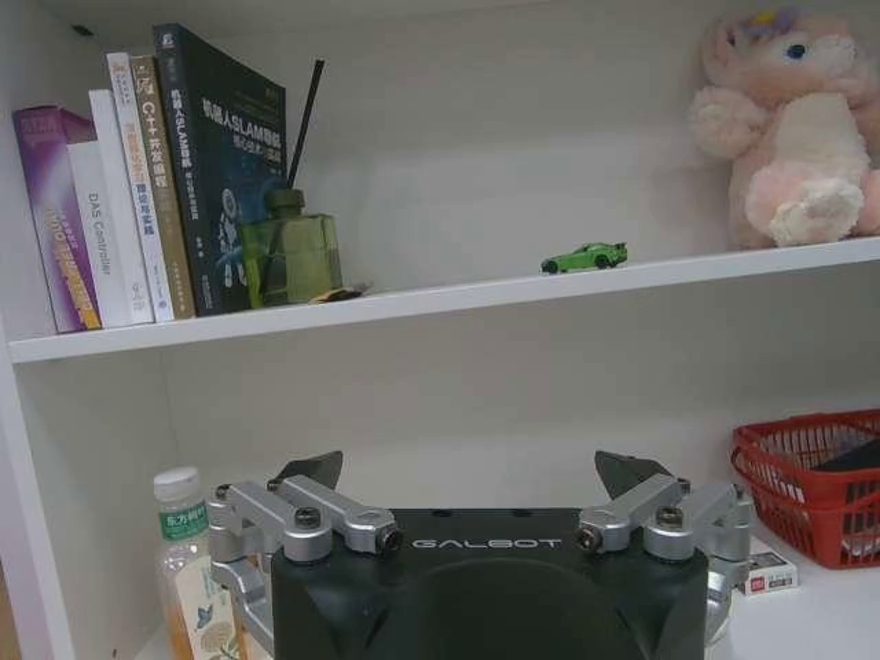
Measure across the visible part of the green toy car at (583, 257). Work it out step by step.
Real size ~ 7.8 cm
Endpoints: (544, 261), (627, 253)
Size in pixels = sqrt((627 - 544)**2 + (261 - 253)**2) = 83 px
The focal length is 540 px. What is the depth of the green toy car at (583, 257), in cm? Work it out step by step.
Distance = focal length * real size / size in pixels = 540 * 7.8 / 83 = 50.7 cm
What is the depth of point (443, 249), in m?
0.680
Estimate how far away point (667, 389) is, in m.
0.707
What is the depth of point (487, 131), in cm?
66.5
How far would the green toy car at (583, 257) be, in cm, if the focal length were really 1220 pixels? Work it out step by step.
Distance = focal length * real size / size in pixels = 1220 * 7.8 / 83 = 114.7 cm
